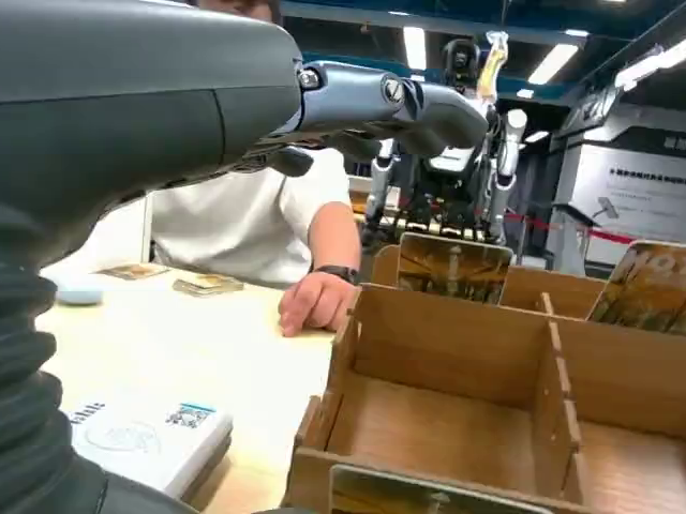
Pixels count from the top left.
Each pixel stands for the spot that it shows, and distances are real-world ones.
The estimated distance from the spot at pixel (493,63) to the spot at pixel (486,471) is 204.5cm.
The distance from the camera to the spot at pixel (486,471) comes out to 19.7cm.
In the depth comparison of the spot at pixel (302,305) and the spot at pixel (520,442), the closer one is the spot at pixel (520,442).
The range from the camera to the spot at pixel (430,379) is 24.4cm.
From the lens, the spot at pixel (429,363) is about 24.2cm away.
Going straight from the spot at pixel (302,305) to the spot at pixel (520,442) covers 32.8cm.
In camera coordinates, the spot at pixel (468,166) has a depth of 204.2cm.
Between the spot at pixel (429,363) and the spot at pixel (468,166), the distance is 192.6cm.
